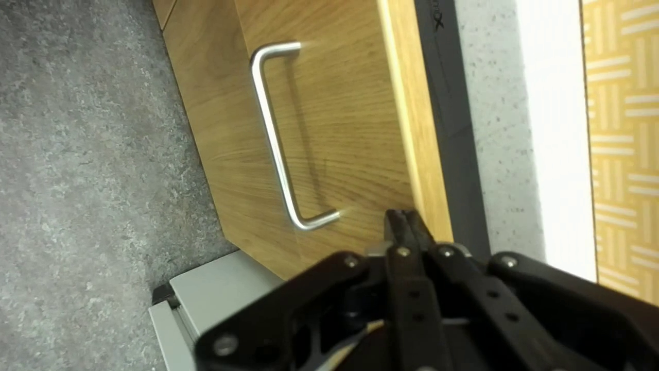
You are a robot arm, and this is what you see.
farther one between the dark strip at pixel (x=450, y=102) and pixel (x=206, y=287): pixel (x=206, y=287)
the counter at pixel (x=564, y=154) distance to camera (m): 0.154
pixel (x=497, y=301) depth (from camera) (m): 0.095
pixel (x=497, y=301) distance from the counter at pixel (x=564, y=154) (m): 0.090
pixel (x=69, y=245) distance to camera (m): 0.792
